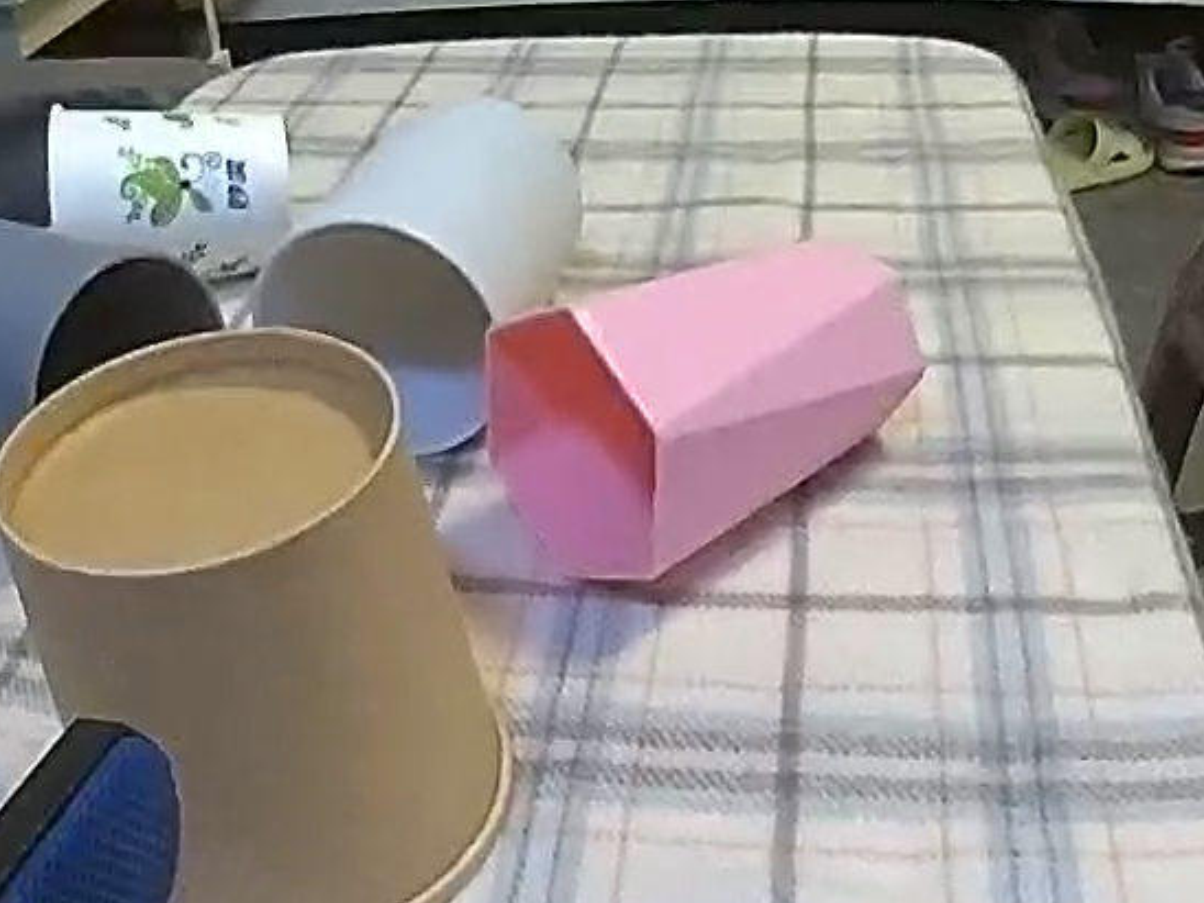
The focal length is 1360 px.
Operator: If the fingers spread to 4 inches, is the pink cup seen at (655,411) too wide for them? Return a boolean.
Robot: false
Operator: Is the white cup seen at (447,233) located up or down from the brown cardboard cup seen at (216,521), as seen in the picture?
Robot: up
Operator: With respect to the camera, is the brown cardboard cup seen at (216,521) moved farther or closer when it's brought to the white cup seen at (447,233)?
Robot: farther
